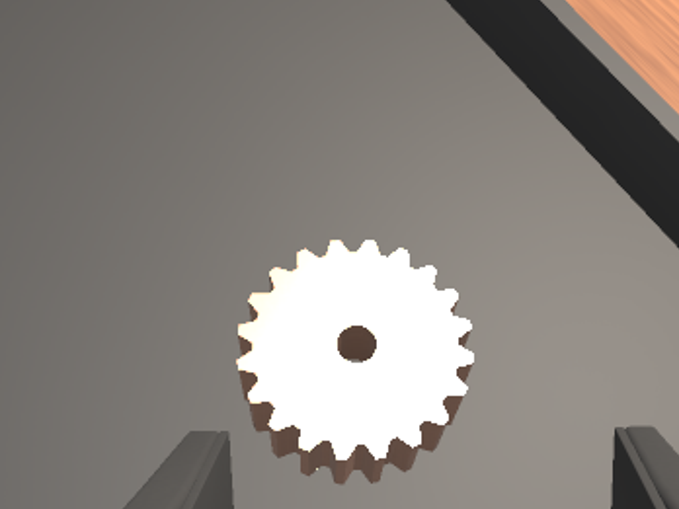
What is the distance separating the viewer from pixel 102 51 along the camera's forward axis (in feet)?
0.722

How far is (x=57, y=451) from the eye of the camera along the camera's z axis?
0.179m

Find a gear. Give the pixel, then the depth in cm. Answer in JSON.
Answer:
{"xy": [344, 392], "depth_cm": 16.7}

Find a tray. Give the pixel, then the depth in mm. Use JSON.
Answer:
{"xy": [94, 244], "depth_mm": 198}

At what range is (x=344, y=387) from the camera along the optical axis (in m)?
0.168

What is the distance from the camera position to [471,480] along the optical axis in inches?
7.01

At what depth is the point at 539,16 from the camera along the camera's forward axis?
20.1 centimetres

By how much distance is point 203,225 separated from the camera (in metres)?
0.201

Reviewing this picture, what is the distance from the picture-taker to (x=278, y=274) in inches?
6.97
